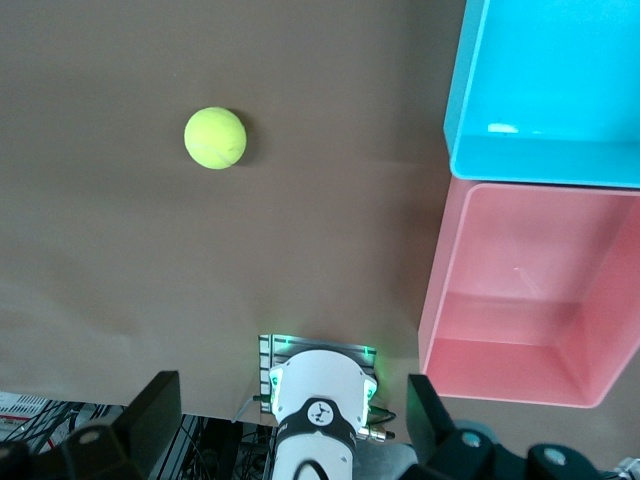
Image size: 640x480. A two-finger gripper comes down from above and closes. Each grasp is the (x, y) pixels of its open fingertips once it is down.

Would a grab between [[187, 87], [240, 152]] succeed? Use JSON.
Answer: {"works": false, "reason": "slips"}

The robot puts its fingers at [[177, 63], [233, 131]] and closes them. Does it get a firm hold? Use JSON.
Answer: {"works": false, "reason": "finger_hits_object"}

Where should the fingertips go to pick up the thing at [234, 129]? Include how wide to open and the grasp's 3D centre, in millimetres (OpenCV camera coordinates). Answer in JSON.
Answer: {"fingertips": [[188, 106], [244, 166]], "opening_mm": 86, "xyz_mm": [-118, -117, 433]}

